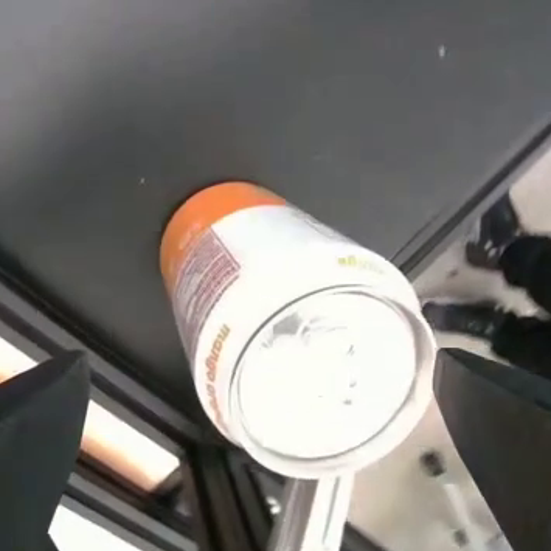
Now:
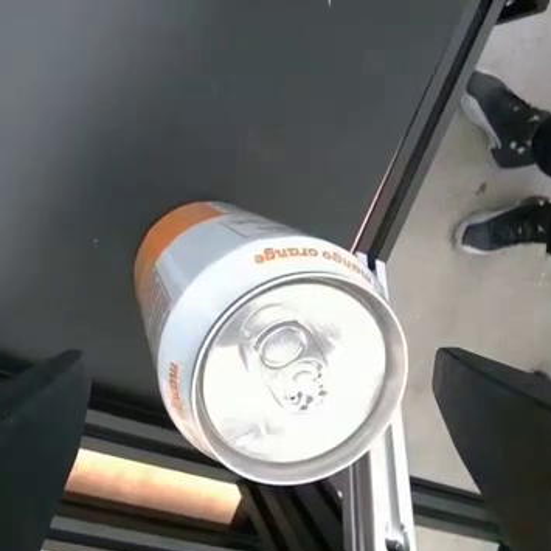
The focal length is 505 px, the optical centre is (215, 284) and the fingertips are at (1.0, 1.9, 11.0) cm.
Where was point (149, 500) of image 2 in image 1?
[86, 444]
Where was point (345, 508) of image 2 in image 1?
[278, 518]
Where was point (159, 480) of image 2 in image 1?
[103, 429]
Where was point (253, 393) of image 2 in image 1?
[290, 384]
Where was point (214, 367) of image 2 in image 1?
[261, 351]
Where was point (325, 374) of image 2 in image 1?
[357, 385]
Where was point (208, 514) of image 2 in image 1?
[134, 476]
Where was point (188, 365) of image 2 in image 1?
[243, 337]
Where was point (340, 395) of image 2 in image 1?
[360, 408]
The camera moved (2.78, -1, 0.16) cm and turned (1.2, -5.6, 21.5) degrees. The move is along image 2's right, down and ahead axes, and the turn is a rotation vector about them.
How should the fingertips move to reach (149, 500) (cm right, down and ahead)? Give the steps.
Match in image 1: (86, 444)
Lens distortion: small
Corrected for the turn = (86, 444) rotated by (-1.2, 5.6, -21.5) degrees = (204, 480)
Shift in x = 204 - 149 = 55 px
Pixels from centre = 204 - 215 = -11 px
Depth = (focal length · move right - pixels from centre · move ahead) / shift = (505 · 2.78 - (-11) · 0.16) / 55 = (1403.9 - (-1.76)) / 55 = 1405.66 / 55 = 25.6 cm
Right of the camera = (x - centre x) · depth / focal length = (149 - 215) · 25.6 / 505 = -3.3 cm
Down from the camera = (y - centre y) · depth / focal length = (500 - 284) · 25.6 / 505 = 10.9 cm
Offset = (right, down, depth) - fingertips = (-3.3, 10.9, 25.6) - (1.0, 1.9, 11.0) = (-4.3, 9.0, 14.6) cm
If I closed now, would that point be between the fingertips? no
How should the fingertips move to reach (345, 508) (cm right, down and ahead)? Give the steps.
Match in image 1: (278, 518)
Lens distortion: small
Corrected for the turn = (278, 518) rotated by (-1.2, 5.6, -21.5) degrees = (416, 487)
Shift in x = 416 - 345 = 71 px
Pixels from centre = 416 - 215 = 201 px
Depth = (focal length · move right - pixels from centre · move ahead) / shift = (505 · 2.78 - 201 · 0.16) / 71 = (1403.9 - 32.16) / 71 = 1371.74 / 71 = 19.3 cm
Right of the camera = (x - centre x) · depth / focal length = (345 - 215) · 19.3 / 505 = 5.0 cm
Down from the camera = (y - centre y) · depth / focal length = (508 - 284) · 19.3 / 505 = 8.6 cm
Offset = (right, down, depth) - fingertips = (5.0, 8.6, 19.3) - (1.0, 1.9, 11.0) = (4.0, 6.7, 8.3) cm
If I closed now, would that point be between the fingertips? no
